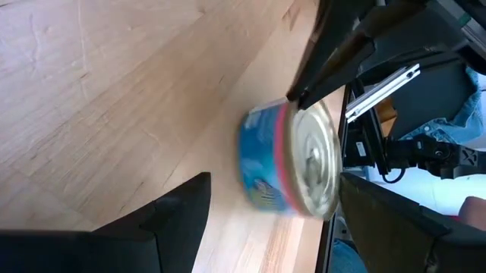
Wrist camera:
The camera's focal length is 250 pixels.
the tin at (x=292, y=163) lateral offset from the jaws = 15 mm to the right
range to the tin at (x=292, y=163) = 132 mm
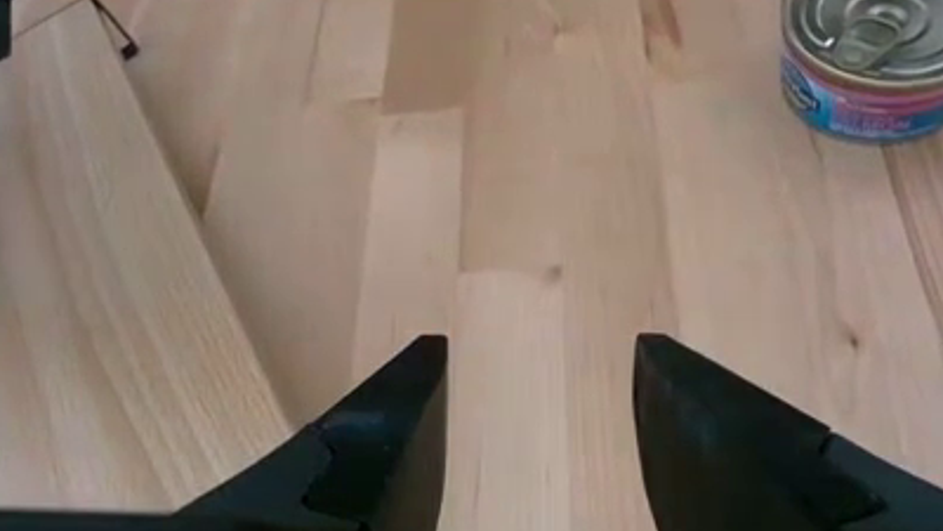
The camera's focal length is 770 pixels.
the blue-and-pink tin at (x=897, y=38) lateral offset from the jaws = 163 mm to the right
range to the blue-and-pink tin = 306 mm
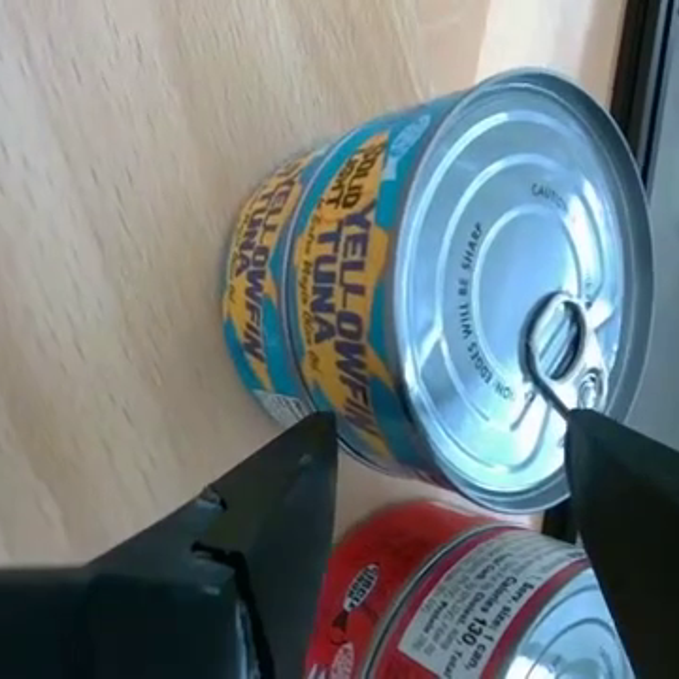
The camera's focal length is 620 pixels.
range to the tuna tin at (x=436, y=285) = 113 mm
